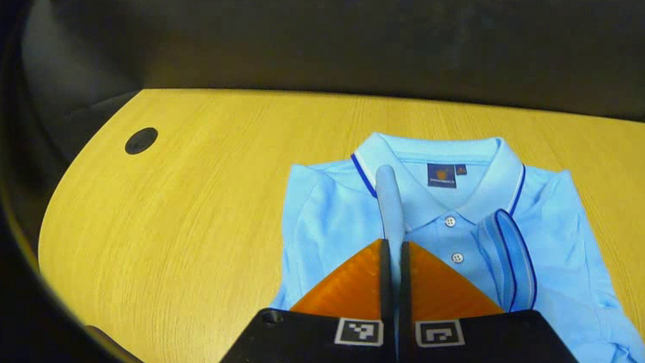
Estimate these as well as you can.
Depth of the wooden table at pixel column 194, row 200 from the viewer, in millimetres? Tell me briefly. Roughly 231 millimetres.
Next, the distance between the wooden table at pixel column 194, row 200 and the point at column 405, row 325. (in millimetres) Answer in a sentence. The distance is about 210 millimetres.
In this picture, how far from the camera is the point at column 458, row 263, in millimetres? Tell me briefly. Around 164 millimetres.
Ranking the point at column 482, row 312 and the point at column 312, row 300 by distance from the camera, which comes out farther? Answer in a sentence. It's the point at column 312, row 300.
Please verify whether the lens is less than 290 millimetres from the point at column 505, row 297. yes
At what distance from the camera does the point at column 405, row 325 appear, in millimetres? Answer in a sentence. It's about 79 millimetres away.
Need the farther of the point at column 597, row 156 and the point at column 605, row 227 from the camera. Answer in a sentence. The point at column 597, row 156 is more distant.
